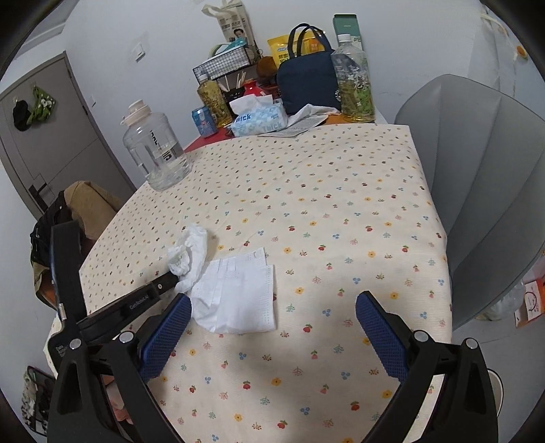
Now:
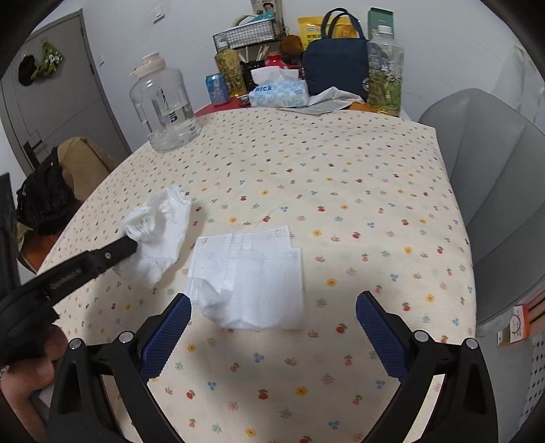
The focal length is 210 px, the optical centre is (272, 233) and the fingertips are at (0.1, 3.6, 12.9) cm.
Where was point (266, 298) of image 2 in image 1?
[245, 308]
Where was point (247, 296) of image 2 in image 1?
[230, 308]
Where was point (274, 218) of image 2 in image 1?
[252, 242]
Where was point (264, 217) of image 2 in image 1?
[244, 242]
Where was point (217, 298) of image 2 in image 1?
[208, 311]
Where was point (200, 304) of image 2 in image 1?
[196, 316]
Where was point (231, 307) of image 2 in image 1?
[218, 316]
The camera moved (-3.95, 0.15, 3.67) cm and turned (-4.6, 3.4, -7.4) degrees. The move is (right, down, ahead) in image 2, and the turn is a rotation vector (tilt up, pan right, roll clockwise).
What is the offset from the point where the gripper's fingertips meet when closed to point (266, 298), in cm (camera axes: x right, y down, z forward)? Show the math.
In image 1: (245, 308)
Lens distortion: small
Without the rotation = (245, 308) rotated by (4.6, -3.4, 7.4) degrees = (225, 285)
Parallax in x = 225 - 266 = -41 px
Pixels from centre = 225 - 272 = -47 px
Depth = (focal length * move right - pixels from centre * move ahead) / parallax = (210 * (-3.95) - (-47) * 3.67) / (-41) = (-829.5 - (-172.49)) / (-41) = -657.01 / (-41) = 16.0 cm
Right of the camera ~ -0.5 cm
Down from the camera ~ 5.1 cm
Offset = (right, down, depth) - fingertips = (-0.5, 5.1, 16.0) - (0.1, 3.6, 12.9) = (-0.6, 1.5, 3.1) cm
Between the fingers? no
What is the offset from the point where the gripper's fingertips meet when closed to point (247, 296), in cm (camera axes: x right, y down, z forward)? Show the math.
In image 1: (230, 308)
Lens distortion: too large to triangulate
Estimated depth ~ 15.4 cm
Right of the camera ~ -1.9 cm
Down from the camera ~ 4.8 cm
Offset = (right, down, depth) - fingertips = (-1.9, 4.8, 15.4) - (0.1, 3.6, 12.9) = (-2.0, 1.2, 2.5) cm
Between the fingers? no
